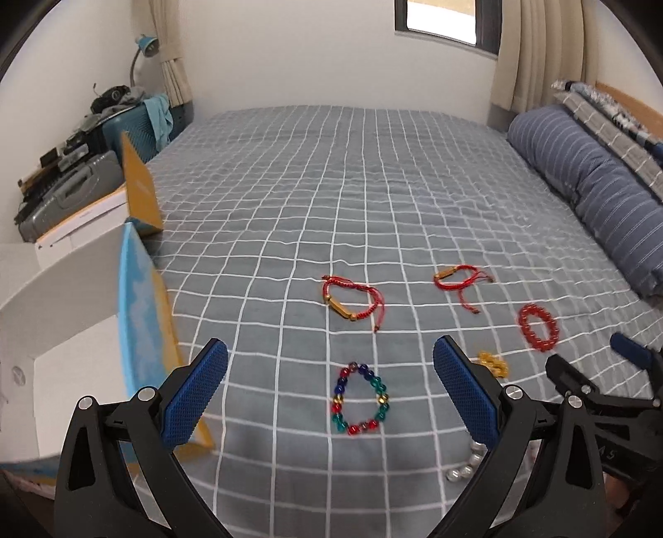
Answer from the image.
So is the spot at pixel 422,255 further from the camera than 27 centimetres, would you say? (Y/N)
Y.
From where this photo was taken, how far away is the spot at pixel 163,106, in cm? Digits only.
74.9
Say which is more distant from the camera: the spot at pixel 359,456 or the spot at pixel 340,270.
spot at pixel 340,270
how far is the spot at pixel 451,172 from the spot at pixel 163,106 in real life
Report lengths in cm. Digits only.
114.9
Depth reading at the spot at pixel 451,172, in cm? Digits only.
60.7
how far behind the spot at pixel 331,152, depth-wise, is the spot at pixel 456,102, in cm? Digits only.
18.5
